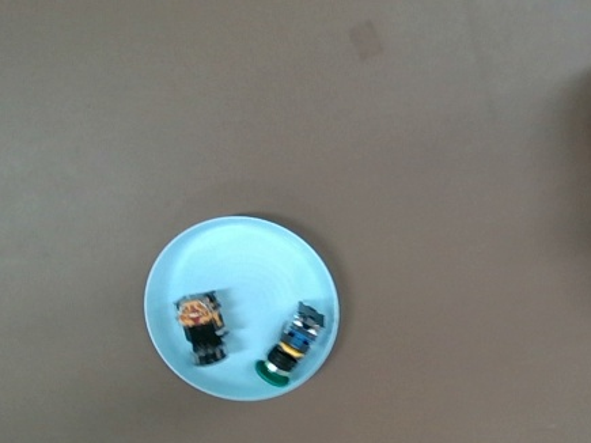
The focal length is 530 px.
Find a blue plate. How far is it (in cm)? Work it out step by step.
Location: (260, 268)
Edge pixels: (173, 241), (310, 377)
Size in pixels = √((310 − 173)² + (377 − 241)²) = 193 px
Physical size ≈ 18.5 cm
Distance = focal length × physical size / size in pixels = 530 × 18.5 / 193 = 50.8 cm
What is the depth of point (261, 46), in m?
0.468
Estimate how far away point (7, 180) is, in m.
0.489
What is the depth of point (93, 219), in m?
0.499
